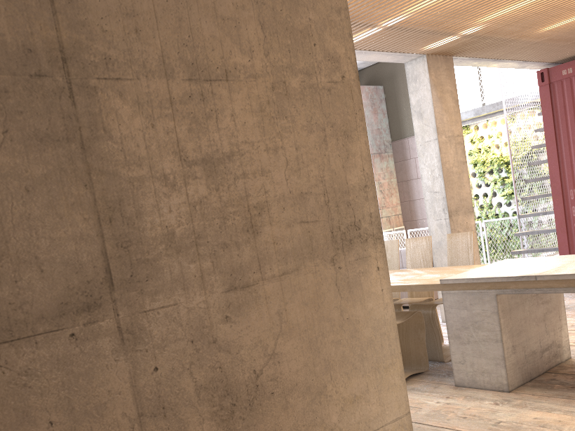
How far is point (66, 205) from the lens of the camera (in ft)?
7.95

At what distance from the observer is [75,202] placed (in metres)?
2.45

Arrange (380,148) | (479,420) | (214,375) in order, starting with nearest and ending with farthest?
(214,375)
(479,420)
(380,148)

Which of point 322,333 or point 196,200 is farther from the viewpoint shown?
point 322,333

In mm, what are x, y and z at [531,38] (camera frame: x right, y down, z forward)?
(2937, -2104, 7633)

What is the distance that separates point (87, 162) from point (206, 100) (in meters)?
0.65

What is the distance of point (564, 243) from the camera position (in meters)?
9.43

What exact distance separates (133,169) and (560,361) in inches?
163

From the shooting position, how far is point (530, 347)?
4.84 m

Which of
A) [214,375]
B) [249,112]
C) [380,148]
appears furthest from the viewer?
[380,148]

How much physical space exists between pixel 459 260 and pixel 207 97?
4.14m

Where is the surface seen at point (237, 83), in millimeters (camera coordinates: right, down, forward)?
(-235, -618, 3004)

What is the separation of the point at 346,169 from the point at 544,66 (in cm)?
740

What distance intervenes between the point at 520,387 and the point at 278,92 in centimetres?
310

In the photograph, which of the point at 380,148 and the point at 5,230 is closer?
the point at 5,230

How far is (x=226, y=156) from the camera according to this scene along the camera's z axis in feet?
9.56

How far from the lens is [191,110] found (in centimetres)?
283

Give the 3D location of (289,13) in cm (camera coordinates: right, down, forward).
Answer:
(1, -101, 326)

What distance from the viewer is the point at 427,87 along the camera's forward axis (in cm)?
754

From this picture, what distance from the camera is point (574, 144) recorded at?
921cm

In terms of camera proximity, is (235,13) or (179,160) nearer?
(179,160)

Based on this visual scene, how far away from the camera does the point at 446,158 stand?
298 inches

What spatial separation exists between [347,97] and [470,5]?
10.1 ft
